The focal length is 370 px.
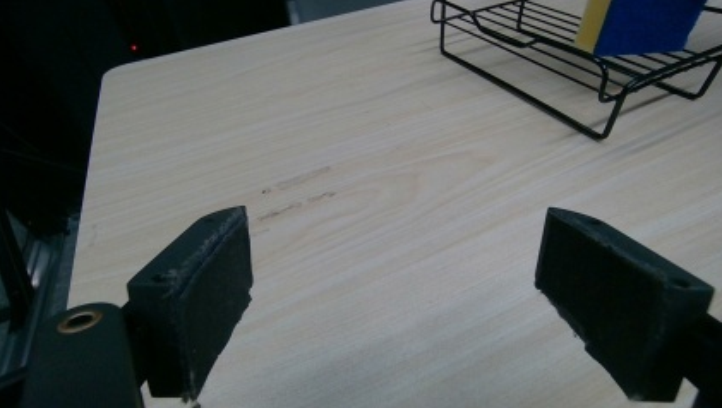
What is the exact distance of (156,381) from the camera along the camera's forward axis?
68 millimetres

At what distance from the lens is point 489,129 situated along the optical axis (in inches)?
11.54

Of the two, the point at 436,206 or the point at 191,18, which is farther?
the point at 191,18

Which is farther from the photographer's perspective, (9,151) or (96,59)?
(96,59)

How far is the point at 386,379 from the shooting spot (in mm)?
166

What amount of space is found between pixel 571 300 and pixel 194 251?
0.086 metres

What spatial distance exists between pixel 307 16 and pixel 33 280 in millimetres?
1194

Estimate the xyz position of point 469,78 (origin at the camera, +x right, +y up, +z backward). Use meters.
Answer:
(0.103, 0.121, -0.355)

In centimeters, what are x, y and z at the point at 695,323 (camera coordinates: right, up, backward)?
(5.9, -2.1, -6.6)

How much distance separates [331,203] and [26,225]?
53.19 inches

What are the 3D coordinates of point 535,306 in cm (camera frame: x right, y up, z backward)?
(8.7, -5.1, -18.5)

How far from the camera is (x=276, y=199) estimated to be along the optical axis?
0.843 ft

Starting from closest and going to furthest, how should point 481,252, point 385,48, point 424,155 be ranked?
point 481,252, point 424,155, point 385,48

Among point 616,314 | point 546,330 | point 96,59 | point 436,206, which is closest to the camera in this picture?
point 616,314

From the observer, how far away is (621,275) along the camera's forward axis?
0.074 meters

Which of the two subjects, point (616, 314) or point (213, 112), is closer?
point (616, 314)

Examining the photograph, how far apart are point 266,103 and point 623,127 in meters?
0.301

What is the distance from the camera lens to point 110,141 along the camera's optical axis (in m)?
0.330

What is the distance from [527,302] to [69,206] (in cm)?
146.6

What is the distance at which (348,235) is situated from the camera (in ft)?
0.750

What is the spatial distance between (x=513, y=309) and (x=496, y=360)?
1.15 inches

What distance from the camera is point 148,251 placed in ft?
0.766

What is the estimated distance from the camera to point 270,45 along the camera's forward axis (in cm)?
45.4
